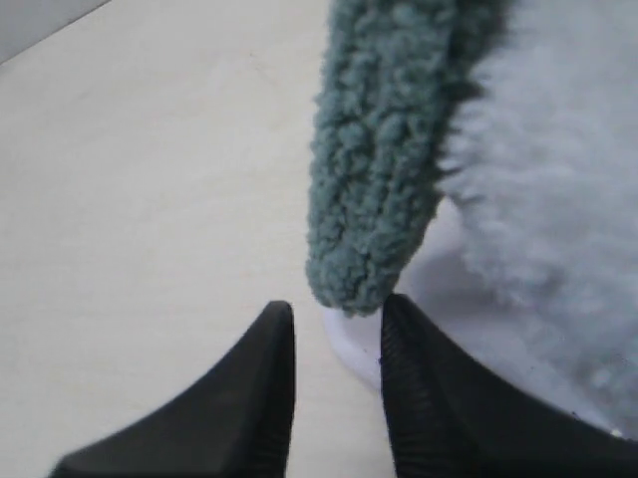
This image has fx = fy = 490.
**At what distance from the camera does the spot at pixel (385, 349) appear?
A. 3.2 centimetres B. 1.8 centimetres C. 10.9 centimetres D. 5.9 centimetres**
C

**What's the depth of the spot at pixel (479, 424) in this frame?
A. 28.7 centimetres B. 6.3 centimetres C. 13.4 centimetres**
B

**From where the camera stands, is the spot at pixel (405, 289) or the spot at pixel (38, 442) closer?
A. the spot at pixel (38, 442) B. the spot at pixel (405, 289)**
B

